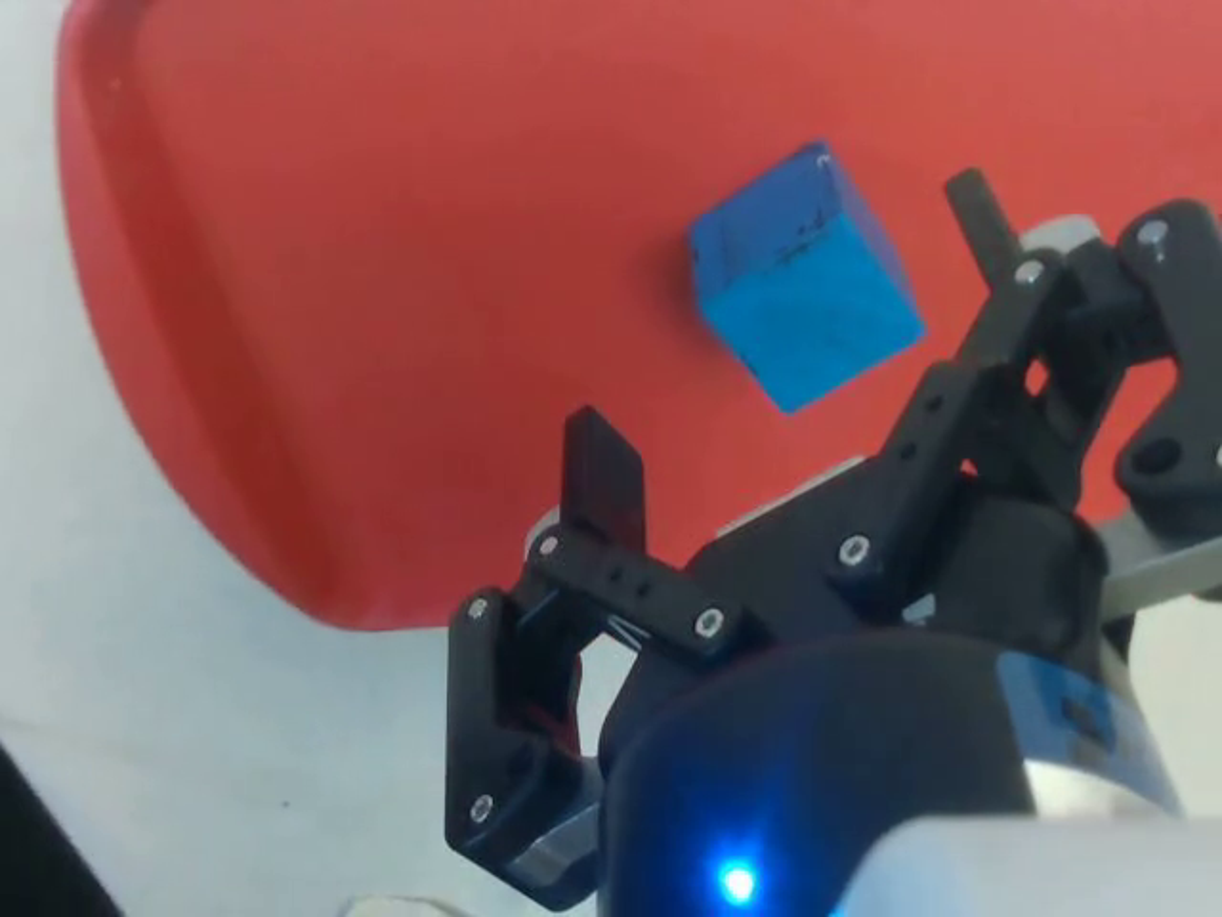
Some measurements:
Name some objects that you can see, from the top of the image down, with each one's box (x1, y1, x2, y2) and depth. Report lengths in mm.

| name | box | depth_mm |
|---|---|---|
| red plastic tray | [59, 0, 1222, 629] | 374 |
| blue cube | [689, 143, 924, 413] | 319 |

